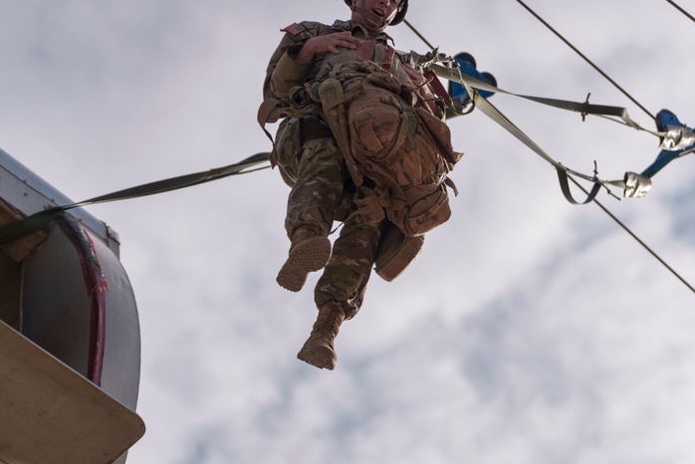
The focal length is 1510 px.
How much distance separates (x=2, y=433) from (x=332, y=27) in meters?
2.86

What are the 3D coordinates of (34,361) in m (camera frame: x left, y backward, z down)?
(1.42, -6.87, 0.59)

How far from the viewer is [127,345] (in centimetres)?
836

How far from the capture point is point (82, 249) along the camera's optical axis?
8.75 m

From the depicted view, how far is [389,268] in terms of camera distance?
320 inches

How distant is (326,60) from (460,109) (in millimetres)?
964

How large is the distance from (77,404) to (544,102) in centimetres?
371

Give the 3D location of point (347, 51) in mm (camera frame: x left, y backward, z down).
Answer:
(-3, -7941, -953)

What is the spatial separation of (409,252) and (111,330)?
170 centimetres

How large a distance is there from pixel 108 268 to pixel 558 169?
108 inches

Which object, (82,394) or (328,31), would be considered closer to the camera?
(82,394)

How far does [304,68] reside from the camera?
26.3 feet

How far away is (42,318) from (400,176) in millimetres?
2358

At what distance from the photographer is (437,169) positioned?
769 centimetres

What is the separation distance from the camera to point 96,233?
9143 mm

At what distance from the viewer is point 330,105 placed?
752cm

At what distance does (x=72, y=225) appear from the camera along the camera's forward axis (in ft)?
29.3

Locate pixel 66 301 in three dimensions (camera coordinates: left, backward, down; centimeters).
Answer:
(159, -854, 39)

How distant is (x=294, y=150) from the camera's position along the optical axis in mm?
7974

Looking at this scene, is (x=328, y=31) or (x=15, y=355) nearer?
(x=15, y=355)
